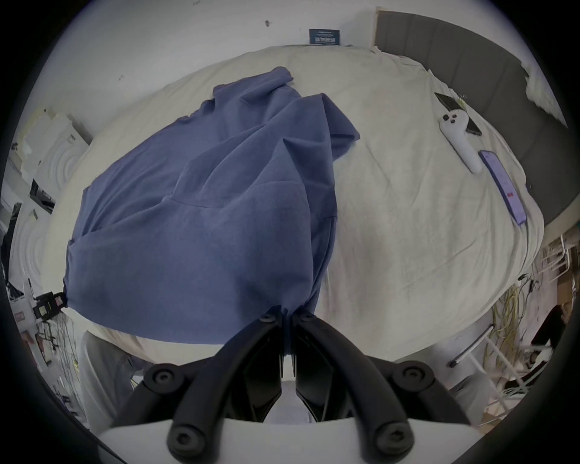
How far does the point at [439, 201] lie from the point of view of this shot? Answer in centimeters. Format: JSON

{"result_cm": 14.5}

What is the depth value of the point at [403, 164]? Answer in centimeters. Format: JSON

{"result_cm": 16.7}

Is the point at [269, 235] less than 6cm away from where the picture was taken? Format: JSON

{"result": false}

